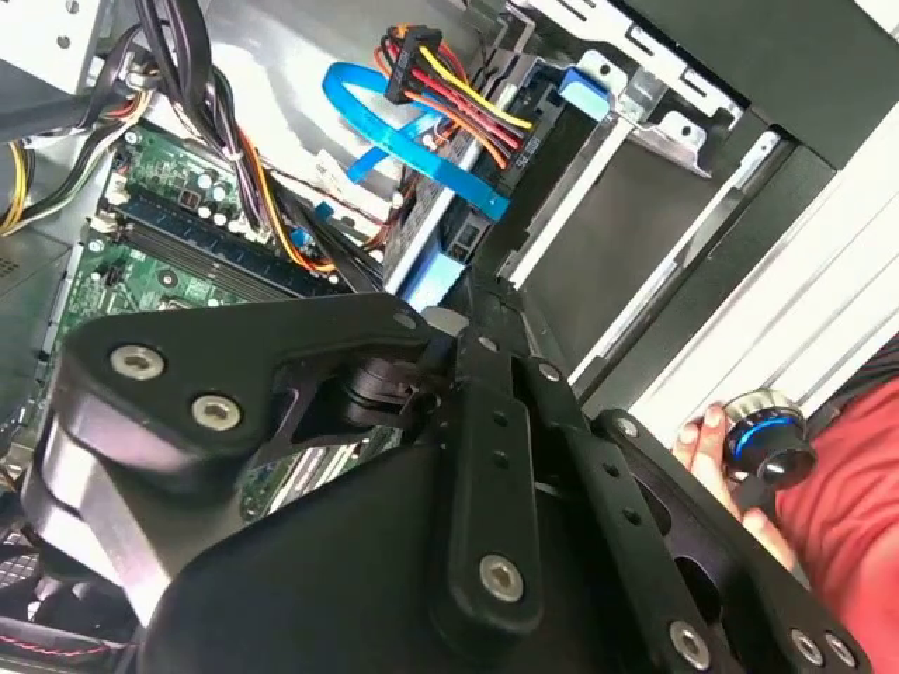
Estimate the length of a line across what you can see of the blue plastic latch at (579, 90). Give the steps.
True size ~ 1.8 cm
Endpoints: (563, 80), (608, 110)
Size in pixels = sqrt((608 - 563)**2 + (110 - 80)**2) = 54 px
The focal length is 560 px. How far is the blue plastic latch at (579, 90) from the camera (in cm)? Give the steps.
Depth = focal length * true size / size in pixels = 560 * 1.8 / 54 = 18.7 cm
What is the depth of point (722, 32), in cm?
15.9
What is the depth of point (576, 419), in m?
0.118
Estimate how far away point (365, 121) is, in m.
0.176
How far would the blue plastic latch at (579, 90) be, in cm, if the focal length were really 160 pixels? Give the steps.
Depth = focal length * true size / size in pixels = 160 * 1.8 / 54 = 5.3 cm
